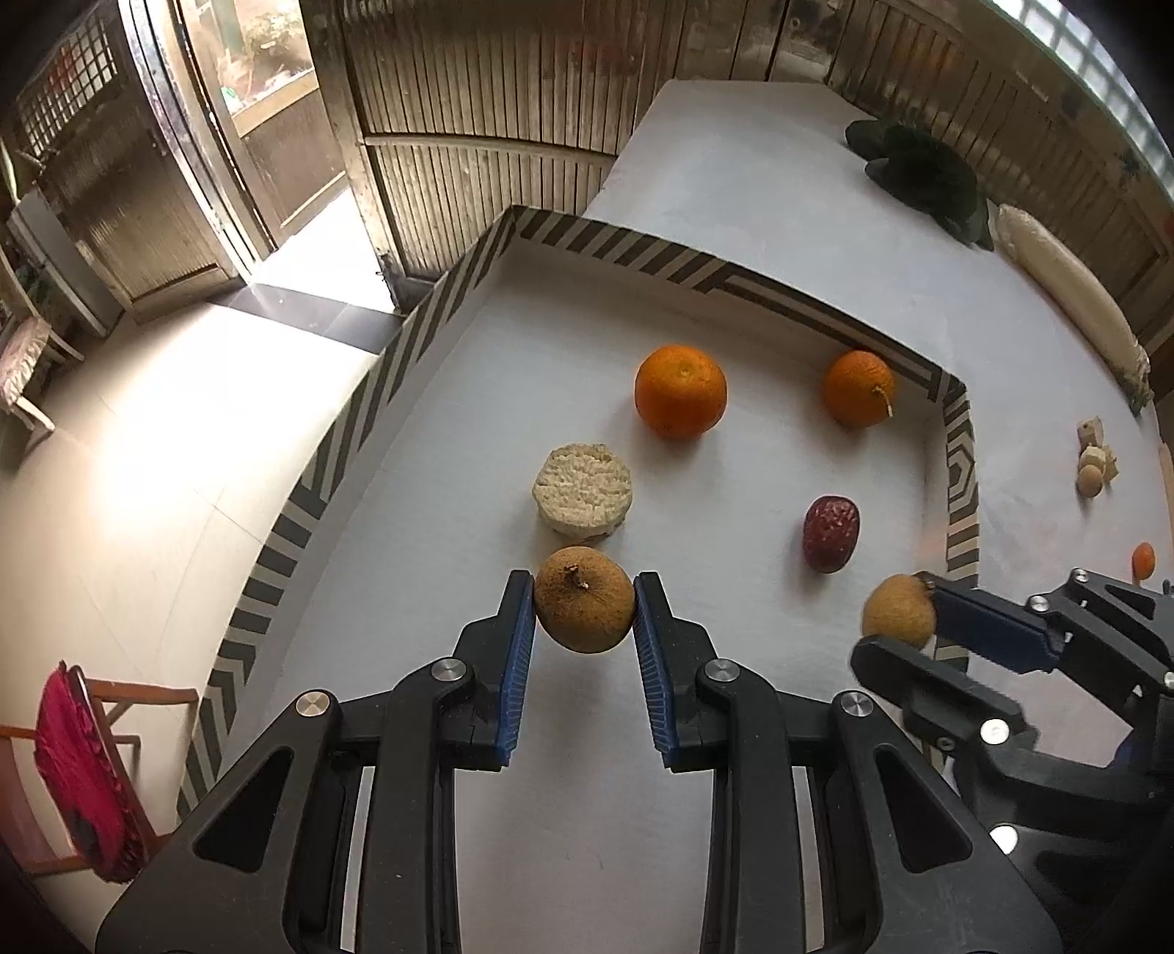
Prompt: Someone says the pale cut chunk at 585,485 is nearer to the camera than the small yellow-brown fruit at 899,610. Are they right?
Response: no

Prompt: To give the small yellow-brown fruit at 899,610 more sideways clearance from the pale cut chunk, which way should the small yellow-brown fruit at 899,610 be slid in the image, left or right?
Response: right

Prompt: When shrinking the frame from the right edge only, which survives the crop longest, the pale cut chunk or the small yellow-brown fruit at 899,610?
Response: the pale cut chunk

